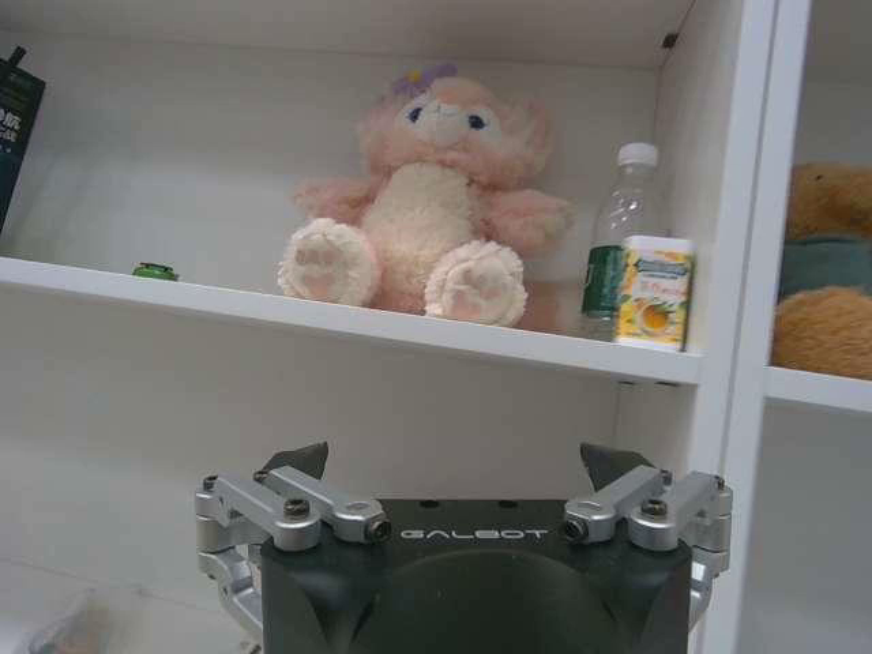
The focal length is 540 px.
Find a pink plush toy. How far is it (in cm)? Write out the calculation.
Location: (428, 237)
Endpoints: (326, 180), (569, 214)
Size in pixels = √((569 - 326)² + (214 - 180)²) = 245 px
Physical size ≈ 22.1 cm
Depth = focal length · physical size / size in pixels = 540 · 22.1 / 245 = 48.7 cm
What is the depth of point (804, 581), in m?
0.517
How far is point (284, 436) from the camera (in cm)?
60.8
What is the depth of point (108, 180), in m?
0.670
